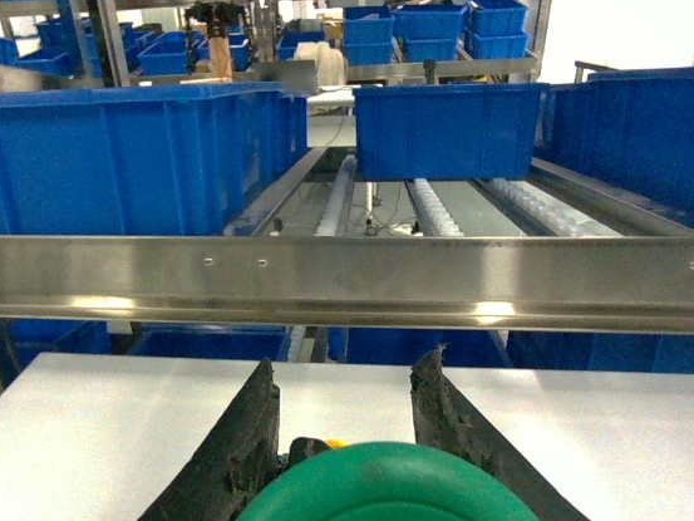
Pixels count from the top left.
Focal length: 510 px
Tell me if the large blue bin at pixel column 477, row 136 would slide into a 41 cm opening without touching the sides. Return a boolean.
True

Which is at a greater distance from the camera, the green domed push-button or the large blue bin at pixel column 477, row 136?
I think the large blue bin.

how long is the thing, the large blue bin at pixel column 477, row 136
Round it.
Approximately 31 cm.

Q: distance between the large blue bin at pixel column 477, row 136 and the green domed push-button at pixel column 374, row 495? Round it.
It's about 93 cm.

